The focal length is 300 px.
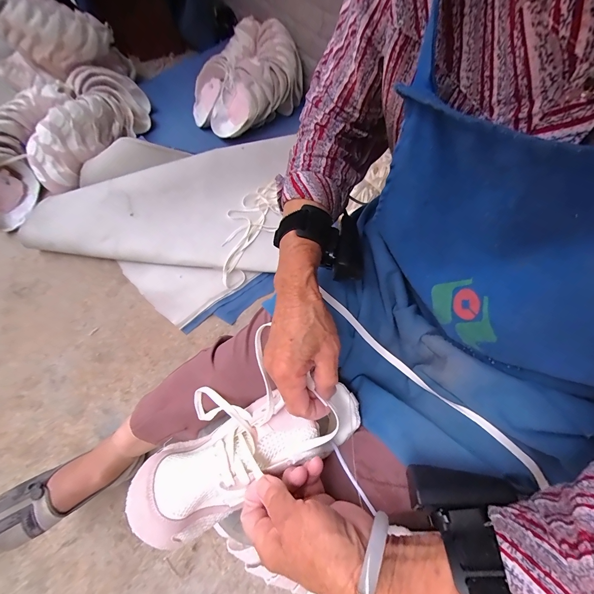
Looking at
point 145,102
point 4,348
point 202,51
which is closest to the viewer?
point 4,348

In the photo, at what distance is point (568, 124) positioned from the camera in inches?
5.46

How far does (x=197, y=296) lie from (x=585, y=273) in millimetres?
702

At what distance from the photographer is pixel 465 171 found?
0.19 m

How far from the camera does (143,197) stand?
32.15 inches

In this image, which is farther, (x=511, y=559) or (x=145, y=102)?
(x=145, y=102)

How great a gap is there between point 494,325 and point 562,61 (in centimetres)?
15.8

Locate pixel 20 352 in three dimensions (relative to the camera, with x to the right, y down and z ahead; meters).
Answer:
(-0.668, 0.134, 0.714)

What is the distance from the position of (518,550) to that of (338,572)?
103mm

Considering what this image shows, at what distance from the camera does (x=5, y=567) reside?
0.54 metres

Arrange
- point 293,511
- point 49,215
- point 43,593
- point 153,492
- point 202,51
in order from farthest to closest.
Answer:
1. point 202,51
2. point 49,215
3. point 43,593
4. point 153,492
5. point 293,511

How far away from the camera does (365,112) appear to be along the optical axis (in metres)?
0.28

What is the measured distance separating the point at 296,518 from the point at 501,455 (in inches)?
7.84

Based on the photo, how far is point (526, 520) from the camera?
18.4 centimetres

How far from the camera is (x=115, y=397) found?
25.93 inches

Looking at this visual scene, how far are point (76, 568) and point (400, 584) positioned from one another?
0.66 metres

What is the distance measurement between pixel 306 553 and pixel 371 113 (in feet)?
1.17

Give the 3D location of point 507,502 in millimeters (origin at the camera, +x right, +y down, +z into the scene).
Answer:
(148, 145, 208)

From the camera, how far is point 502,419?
0.882ft

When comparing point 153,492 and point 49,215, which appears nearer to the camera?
point 153,492

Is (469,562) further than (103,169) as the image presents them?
No

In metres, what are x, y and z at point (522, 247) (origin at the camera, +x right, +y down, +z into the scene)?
(0.139, -0.030, 0.182)

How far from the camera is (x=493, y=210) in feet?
0.62
